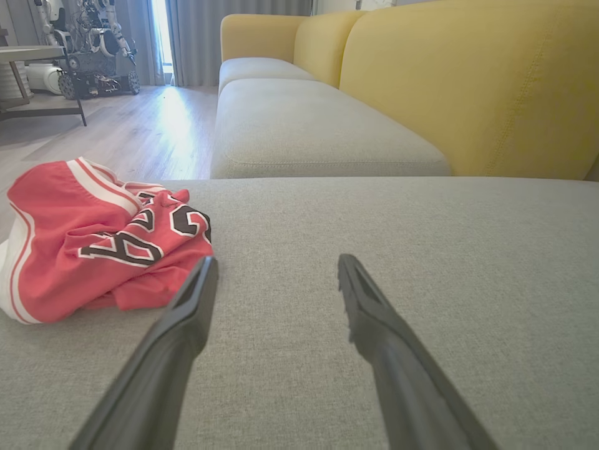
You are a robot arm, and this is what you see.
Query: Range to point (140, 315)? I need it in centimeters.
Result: 23.2 centimeters.
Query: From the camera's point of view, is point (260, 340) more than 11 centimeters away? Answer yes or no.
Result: Yes.
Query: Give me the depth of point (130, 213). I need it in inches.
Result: 9.7 inches.
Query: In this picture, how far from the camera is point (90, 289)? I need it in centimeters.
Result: 20.7 centimeters.
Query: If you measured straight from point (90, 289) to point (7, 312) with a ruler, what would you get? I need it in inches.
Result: 2.9 inches.
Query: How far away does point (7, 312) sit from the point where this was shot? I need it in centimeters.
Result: 20.8 centimeters.
